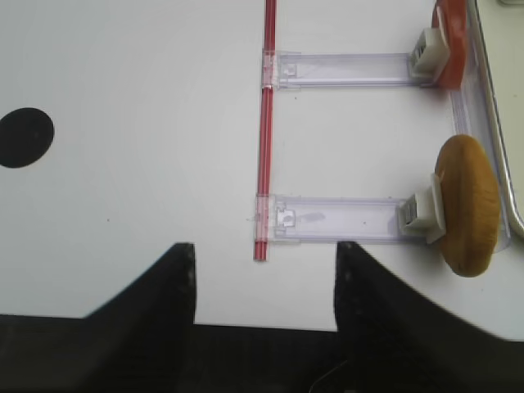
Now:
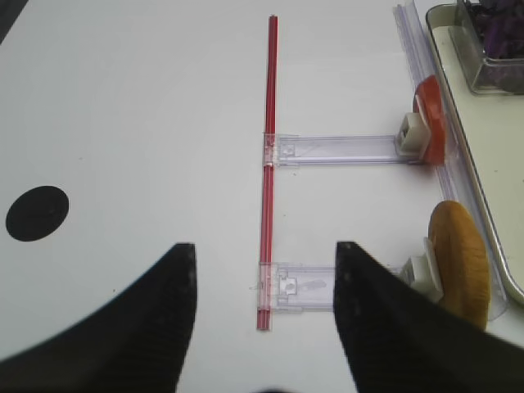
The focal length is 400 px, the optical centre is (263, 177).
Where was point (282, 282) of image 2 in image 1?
[279, 214]
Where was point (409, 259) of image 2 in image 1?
[413, 195]
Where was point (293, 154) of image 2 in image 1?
[294, 74]
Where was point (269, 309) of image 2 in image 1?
[266, 240]
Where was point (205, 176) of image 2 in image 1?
[199, 99]
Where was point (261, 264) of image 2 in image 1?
[258, 195]
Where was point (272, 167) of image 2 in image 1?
[271, 90]
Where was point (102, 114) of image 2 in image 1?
[82, 24]
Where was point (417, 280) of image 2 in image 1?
[419, 217]
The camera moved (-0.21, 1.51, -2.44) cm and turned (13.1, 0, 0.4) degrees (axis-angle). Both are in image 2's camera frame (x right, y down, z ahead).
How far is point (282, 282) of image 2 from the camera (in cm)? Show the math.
Same point in image 1: (279, 214)
Lens distortion: small
With the camera's turn undone = (279, 214) rotated by (-13.1, 0, -0.4) degrees = (280, 310)
Disparity in y = 310 - 282 = 28 px
Pixels from centre = 310 - 177 = 133 px
Depth = (focal length * move down - pixels from centre * move ahead) / disparity = (400 * 1.51 - 133 * (-2.44)) / 28 = (604 - (-324.52)) / 28 = 928.52 / 28 = 33.2 cm
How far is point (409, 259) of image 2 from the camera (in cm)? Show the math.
Same point in image 1: (413, 195)
Lens distortion: small
With the camera's turn undone = (413, 195) rotated by (-13.1, 0, -0.4) degrees = (419, 288)
Disparity in y = 288 - 259 = 29 px
Pixels from centre = 288 - 177 = 111 px
Depth = (focal length * move down - pixels from centre * move ahead) / disparity = (400 * 1.51 - 111 * (-2.44)) / 29 = (604 - (-270.84)) / 29 = 874.84 / 29 = 30.2 cm
